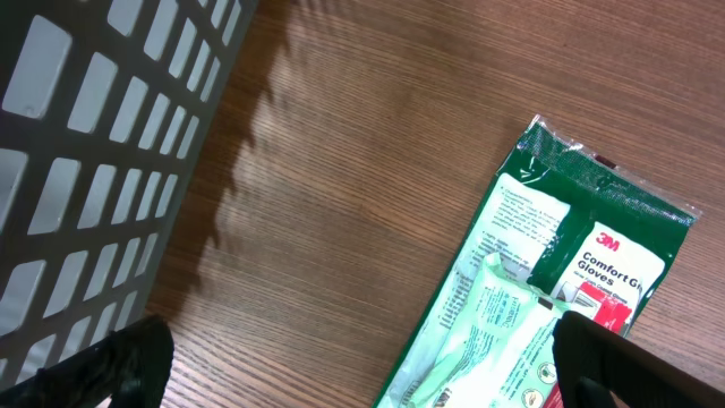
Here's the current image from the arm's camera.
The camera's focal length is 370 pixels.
Q1. Quick check: fingertips to the green-edged plastic packet at pixel (x=580, y=226), along the approach axis, how far? Roughly is fine. Use a full sentence.
A1. Projected onto the approach axis, the distance from the fingertips to the green-edged plastic packet at pixel (x=580, y=226) comes to 0.15 meters.

Q2. Quick one: lateral offset from the jaws to the green-edged plastic packet at pixel (x=580, y=226)? Roughly is fine. Use a full sentence.
A2. The side-to-side move that centers the gripper on the green-edged plastic packet at pixel (x=580, y=226) is 0.15 meters right.

